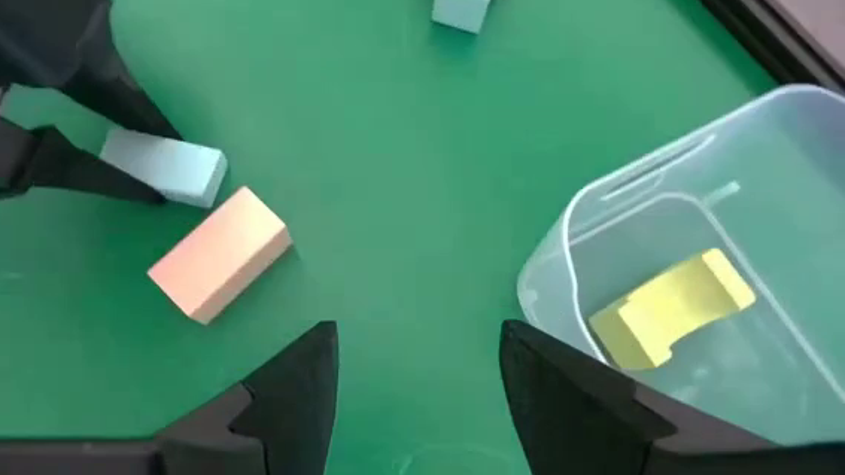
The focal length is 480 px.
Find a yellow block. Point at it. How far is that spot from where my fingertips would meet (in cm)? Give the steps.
Where the fingertips would meet: at (415, 338), depth ≈ 10.9 cm
Yellow block: at (698, 292), depth ≈ 21.9 cm
Forward = object depth − fingertip depth = 21.9 − 10.9 = 11.0 cm
Right of the fingertips ≈ 14.0 cm
Down from the fingertips ≈ -0.2 cm
Distance = √(forward² + right² + down²) = √(11.0² + 14.0² + (-0.2)²) = 17.8 cm
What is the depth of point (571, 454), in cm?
7.5
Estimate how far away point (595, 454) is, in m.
0.07
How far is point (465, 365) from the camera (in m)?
0.23
